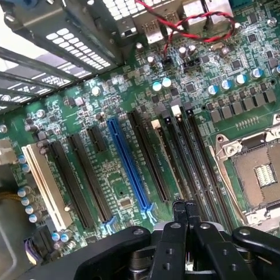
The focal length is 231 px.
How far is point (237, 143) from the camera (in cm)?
21.1
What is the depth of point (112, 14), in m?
0.160
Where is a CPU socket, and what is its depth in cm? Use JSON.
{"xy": [266, 172], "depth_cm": 21.4}
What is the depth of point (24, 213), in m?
0.228
